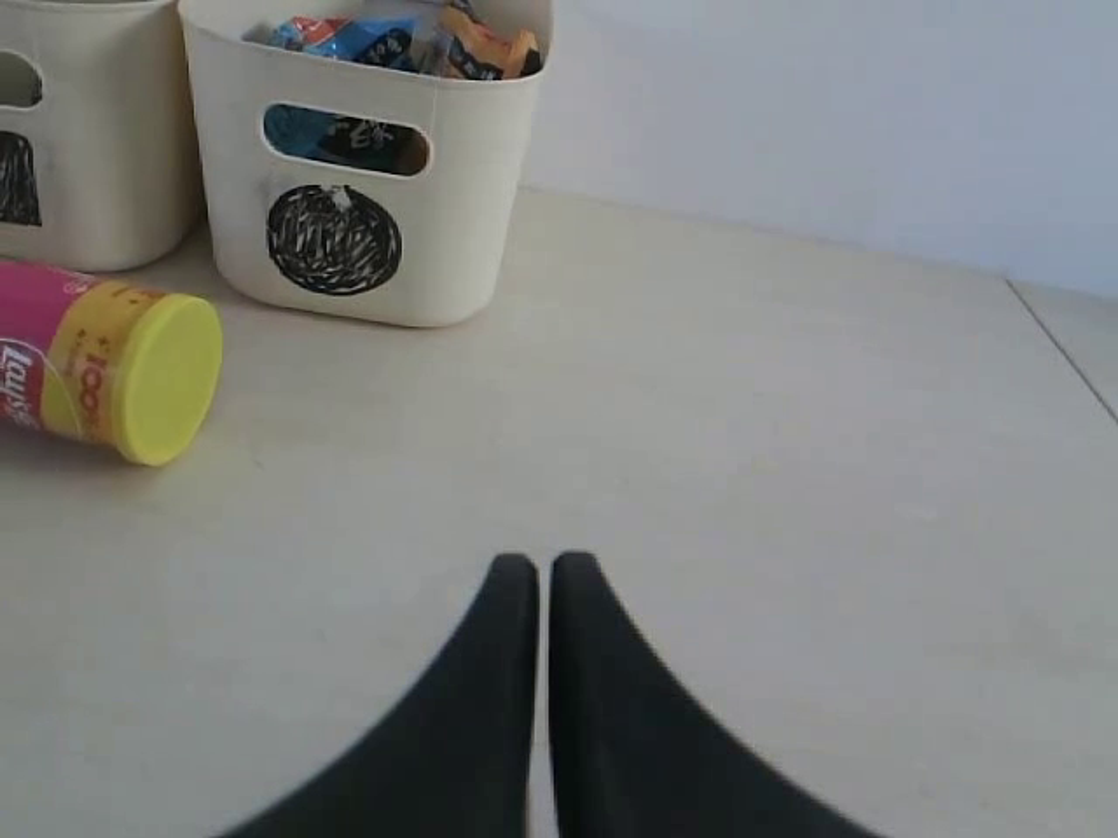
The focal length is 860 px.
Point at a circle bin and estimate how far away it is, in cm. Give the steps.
Pixel: (376, 194)
Edge pixels: (203, 164), (521, 164)
Apparent size = 521 - 203 = 318 px
Actual size: about 15.9 cm
Depth = focal length * actual size / apparent size = 860 * 15.9 / 318 = 43.0 cm
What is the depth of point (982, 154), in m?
0.629
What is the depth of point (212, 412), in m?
0.402
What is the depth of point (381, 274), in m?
0.456
